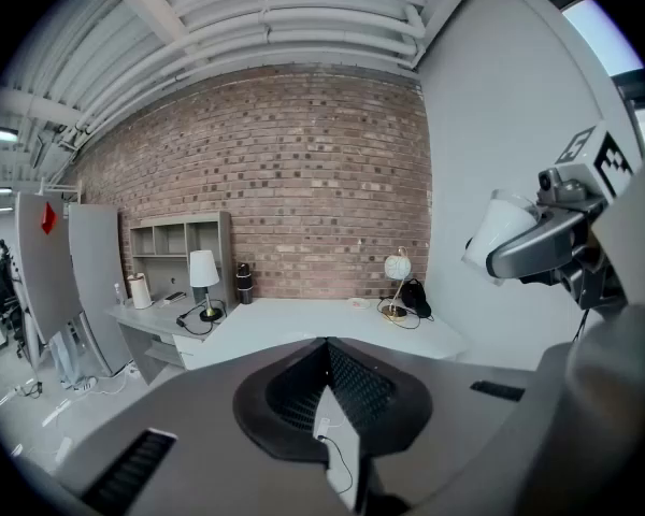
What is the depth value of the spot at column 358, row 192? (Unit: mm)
That's 971 mm.
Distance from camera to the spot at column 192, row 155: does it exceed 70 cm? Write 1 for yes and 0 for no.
1
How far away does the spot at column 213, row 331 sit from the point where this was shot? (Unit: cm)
About 64.4 cm from the camera.
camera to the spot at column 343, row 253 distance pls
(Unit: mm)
1031 mm, roughly.
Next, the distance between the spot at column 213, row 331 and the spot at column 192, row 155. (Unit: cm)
Around 117.8 cm, point to point.
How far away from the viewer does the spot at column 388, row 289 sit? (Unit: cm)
The camera is 108.6 cm from the spot at column 388, row 289.
